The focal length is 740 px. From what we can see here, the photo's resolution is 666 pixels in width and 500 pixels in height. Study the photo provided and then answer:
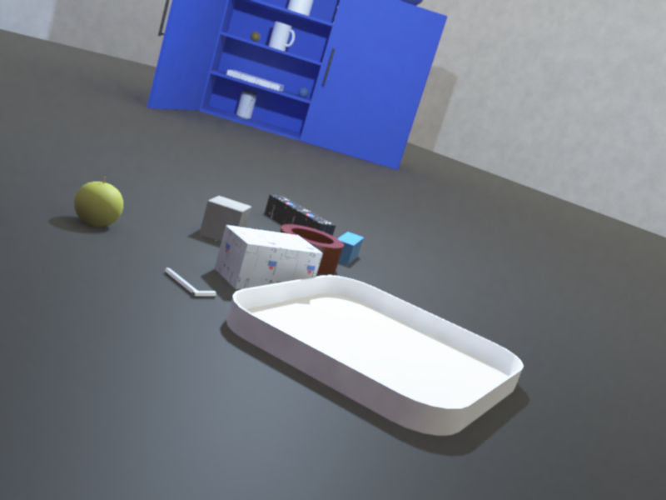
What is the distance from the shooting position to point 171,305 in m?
0.890

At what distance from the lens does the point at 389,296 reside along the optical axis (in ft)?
3.607

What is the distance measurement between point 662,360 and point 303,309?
730mm

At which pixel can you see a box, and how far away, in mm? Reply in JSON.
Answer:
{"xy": [295, 214], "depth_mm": 1441}

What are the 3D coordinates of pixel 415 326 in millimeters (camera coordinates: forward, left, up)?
(1080, -122, -112)

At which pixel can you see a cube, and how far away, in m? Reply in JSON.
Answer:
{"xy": [222, 217], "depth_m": 1.213}

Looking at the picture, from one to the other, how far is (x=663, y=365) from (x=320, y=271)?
63.7 centimetres

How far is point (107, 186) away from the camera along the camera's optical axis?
1.089m

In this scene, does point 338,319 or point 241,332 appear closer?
point 241,332

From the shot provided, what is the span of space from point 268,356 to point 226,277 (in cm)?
23.9

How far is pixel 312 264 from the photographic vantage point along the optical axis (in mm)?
1068

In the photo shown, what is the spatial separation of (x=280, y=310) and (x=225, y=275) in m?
0.115

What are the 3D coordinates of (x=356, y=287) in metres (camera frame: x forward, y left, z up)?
(1.121, -0.036, -0.058)

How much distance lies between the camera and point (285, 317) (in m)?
0.958

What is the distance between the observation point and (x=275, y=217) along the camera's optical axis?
1488mm

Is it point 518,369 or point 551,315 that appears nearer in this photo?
point 518,369

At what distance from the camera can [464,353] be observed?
3.389ft

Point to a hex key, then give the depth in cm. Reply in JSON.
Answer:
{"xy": [188, 287], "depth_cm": 94.9}

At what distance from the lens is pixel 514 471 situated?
2.420 feet

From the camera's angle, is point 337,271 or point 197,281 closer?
point 197,281
